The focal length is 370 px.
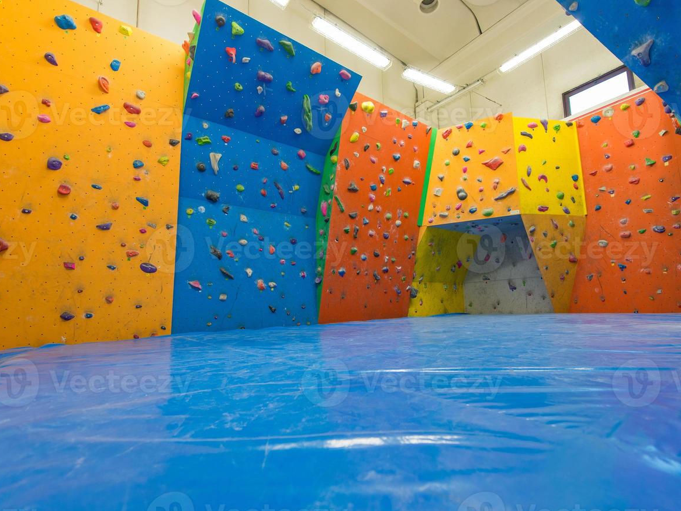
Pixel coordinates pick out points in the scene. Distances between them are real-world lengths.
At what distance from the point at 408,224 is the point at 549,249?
2073 mm

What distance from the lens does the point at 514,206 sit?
198 inches

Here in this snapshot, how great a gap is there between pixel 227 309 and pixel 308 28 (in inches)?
244

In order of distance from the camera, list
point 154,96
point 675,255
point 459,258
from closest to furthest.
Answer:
point 154,96, point 675,255, point 459,258

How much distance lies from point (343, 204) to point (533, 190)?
2.75 metres

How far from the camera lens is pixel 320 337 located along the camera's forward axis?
9.32 ft

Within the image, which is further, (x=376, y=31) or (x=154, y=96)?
(x=376, y=31)

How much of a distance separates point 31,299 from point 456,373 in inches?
125

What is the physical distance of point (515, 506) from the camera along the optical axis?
466mm

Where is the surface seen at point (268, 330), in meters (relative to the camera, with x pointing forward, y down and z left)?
(3.70, 0.75, 0.70)

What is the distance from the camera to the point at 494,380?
1.07 meters

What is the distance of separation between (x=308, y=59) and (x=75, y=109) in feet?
6.92

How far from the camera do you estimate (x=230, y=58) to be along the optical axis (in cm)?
361

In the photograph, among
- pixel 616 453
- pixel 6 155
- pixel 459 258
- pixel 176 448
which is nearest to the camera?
pixel 616 453

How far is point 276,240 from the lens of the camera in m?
4.35

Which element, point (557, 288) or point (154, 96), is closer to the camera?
point (154, 96)

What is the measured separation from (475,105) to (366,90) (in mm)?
2721

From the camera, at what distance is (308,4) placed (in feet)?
23.6

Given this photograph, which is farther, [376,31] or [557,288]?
[376,31]

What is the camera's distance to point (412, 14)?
7.32 meters

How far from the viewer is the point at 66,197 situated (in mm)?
3126

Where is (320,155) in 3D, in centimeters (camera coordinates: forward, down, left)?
(465, -123, 24)

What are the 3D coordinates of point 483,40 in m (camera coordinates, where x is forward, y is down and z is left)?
(7.76, -4.52, -3.03)
